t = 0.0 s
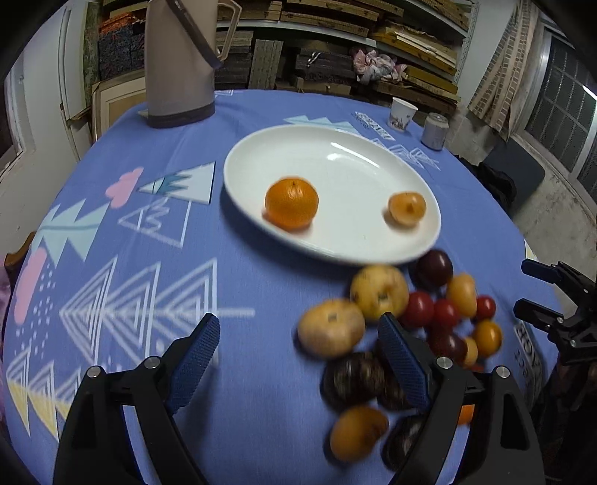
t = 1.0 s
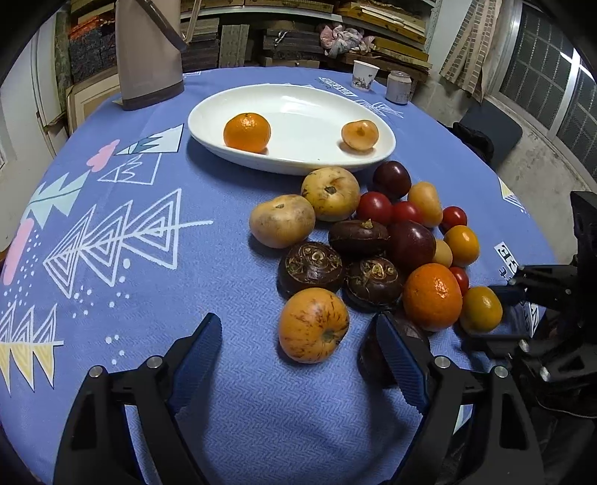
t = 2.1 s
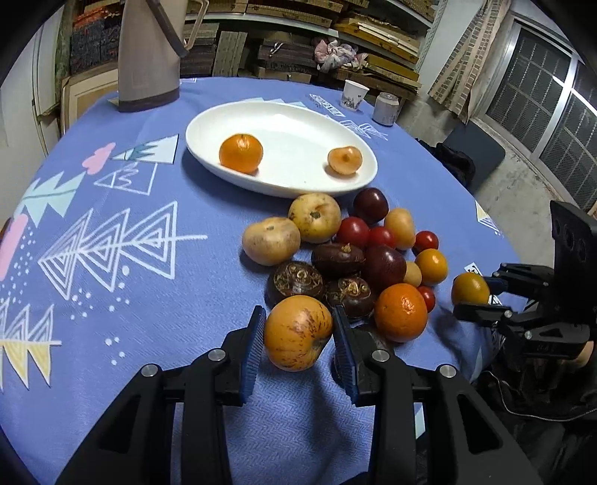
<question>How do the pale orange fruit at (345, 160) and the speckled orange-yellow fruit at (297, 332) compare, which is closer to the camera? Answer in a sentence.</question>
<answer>That would be the speckled orange-yellow fruit.</answer>
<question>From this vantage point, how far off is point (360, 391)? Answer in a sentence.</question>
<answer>Point (360, 391) sits about 6 centimetres away.</answer>
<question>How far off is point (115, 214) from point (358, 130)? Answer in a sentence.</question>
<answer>My estimate is 48 centimetres.</answer>
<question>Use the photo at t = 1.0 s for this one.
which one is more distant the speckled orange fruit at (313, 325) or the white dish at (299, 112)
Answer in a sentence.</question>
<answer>That's the white dish.</answer>
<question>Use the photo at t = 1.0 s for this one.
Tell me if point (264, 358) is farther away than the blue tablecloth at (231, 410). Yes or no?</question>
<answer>yes</answer>
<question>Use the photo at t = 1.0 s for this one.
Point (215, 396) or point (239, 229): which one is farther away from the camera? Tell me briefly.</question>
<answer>Farther: point (239, 229)</answer>
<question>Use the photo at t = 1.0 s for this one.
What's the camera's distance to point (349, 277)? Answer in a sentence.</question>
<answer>It's roughly 14 centimetres from the lens.</answer>
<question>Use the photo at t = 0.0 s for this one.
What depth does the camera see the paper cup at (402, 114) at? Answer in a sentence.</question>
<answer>Its depth is about 47 centimetres.</answer>
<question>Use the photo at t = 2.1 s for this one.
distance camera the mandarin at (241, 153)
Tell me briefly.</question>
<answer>Around 21 centimetres.</answer>
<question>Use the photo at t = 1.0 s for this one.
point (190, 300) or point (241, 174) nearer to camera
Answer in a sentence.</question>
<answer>Point (190, 300) is closer to the camera.</answer>
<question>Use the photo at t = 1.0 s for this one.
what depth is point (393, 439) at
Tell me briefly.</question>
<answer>Approximately 9 centimetres.</answer>
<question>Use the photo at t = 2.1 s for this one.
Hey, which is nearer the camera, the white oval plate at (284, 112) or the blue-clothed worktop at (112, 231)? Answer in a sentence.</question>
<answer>It looks like the blue-clothed worktop is nearer.</answer>
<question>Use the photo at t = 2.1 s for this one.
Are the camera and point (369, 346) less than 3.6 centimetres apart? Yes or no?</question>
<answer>no</answer>
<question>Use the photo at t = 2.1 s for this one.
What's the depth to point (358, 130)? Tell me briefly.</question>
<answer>About 45 centimetres from the camera.</answer>
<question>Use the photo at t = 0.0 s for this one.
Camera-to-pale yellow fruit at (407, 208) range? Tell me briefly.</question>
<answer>About 22 centimetres.</answer>
